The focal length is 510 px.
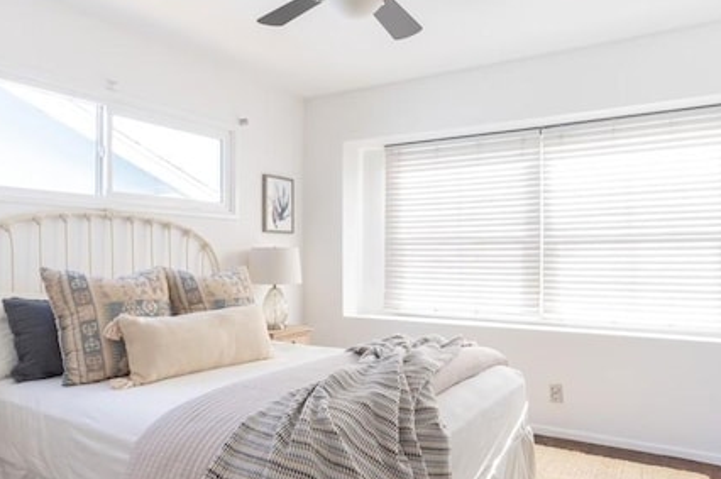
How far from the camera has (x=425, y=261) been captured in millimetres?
4208

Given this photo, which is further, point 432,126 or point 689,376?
point 432,126

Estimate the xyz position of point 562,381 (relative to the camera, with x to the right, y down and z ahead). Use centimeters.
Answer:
(137, 96, 339)

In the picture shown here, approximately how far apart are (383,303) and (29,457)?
288cm

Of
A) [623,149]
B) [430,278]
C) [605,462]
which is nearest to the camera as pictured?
[605,462]

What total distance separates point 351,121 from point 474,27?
1.45 m

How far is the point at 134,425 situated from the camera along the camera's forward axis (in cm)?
166

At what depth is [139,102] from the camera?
3217 mm

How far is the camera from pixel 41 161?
2.81 metres

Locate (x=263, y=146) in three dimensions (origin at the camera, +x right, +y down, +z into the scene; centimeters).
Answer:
(-77, -74, 414)

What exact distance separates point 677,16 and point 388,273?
2.65 metres

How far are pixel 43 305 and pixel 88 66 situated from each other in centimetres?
143

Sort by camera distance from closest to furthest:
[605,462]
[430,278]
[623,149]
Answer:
[605,462]
[623,149]
[430,278]

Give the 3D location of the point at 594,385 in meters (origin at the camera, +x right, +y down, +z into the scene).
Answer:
(1.53, 0.96, 3.28)

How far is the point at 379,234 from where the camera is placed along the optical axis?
4456 millimetres

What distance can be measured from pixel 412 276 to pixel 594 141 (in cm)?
171

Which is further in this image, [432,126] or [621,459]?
[432,126]

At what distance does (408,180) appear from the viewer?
14.1 feet

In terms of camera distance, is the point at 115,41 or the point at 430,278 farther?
the point at 430,278

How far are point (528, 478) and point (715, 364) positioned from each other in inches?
57.7

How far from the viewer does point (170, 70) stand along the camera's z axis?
3.41 metres

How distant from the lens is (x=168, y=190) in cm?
345

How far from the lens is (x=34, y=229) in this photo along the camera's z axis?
2703 mm
